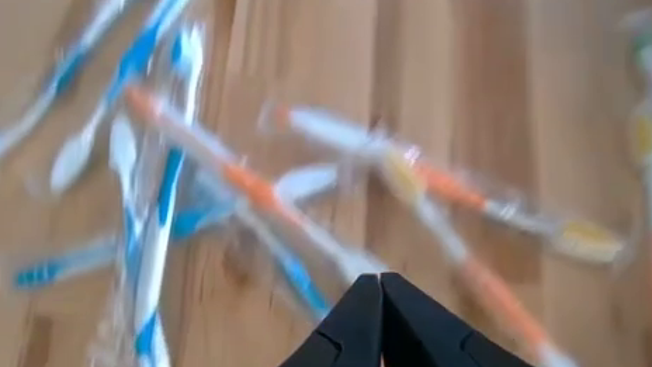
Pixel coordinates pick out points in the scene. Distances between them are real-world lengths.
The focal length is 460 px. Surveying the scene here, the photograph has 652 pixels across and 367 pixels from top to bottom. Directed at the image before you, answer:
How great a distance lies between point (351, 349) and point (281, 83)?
0.22 metres

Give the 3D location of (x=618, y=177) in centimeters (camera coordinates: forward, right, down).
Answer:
(22.1, 14.6, -0.3)

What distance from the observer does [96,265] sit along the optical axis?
245mm

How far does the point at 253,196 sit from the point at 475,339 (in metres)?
0.19

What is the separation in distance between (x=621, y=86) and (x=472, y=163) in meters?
0.09

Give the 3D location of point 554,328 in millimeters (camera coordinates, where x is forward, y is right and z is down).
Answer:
(202, 106, 67)

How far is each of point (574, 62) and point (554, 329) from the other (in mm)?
143

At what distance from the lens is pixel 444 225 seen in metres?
0.23

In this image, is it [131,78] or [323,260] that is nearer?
[323,260]

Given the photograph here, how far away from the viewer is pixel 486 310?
0.21 meters

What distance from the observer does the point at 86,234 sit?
25.1 cm

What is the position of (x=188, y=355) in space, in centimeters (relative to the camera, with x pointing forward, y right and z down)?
(22.2, -6.7, 8.5)

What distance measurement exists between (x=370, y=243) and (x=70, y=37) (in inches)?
9.02

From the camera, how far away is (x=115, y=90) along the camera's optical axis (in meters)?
0.28

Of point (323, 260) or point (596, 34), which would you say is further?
point (596, 34)

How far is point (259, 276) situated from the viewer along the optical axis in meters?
0.23

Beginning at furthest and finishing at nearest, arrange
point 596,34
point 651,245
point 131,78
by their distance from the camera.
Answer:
point 131,78, point 596,34, point 651,245

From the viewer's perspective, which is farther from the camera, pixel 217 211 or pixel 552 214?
pixel 217 211

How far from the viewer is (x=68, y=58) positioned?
0.936ft

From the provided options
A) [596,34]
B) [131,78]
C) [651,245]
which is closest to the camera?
[651,245]

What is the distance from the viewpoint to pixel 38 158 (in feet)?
0.89

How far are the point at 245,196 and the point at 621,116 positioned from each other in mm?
201

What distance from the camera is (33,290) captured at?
245mm
